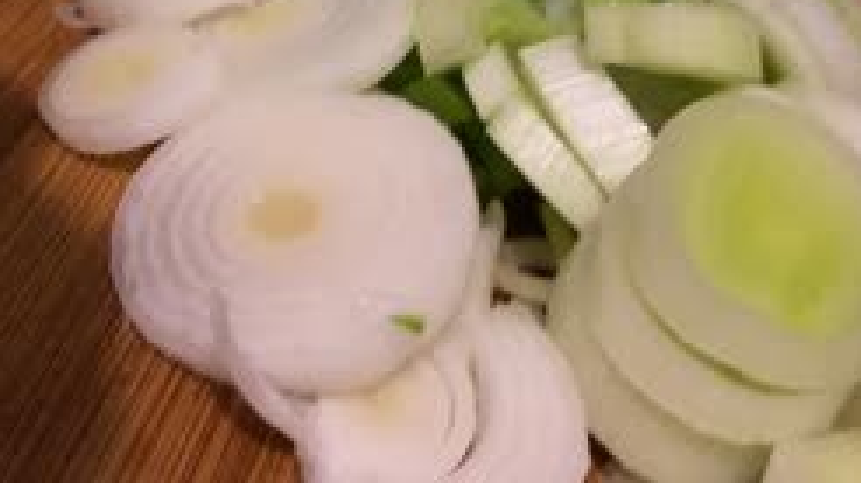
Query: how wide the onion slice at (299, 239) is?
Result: 40 mm
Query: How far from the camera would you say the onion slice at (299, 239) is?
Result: 257 mm
